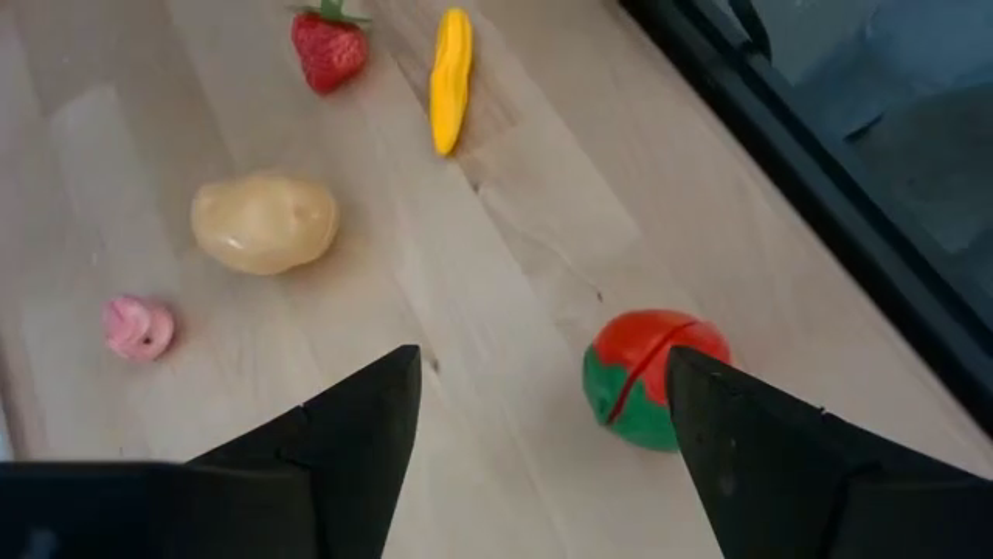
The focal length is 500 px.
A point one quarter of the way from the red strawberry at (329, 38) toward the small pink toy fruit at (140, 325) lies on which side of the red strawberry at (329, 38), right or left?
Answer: Left.
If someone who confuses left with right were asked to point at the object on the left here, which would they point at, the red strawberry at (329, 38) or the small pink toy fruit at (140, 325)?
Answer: The red strawberry.
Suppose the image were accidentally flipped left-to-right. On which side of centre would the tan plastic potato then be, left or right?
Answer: Right.
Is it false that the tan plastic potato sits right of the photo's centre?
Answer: Yes.
